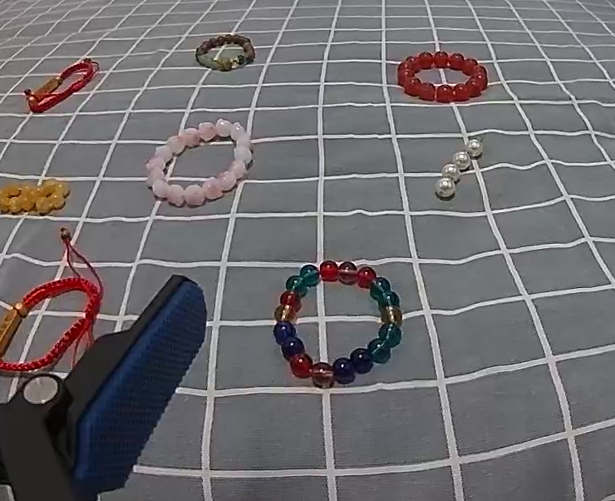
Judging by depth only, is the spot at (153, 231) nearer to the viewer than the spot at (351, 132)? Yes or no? Yes.
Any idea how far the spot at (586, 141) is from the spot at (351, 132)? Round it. 7 inches.
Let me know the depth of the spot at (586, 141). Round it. 12 inches.
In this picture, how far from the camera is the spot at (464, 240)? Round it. 11 inches.
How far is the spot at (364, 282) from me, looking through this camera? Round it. 10 inches.
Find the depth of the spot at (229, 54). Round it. 17 inches.
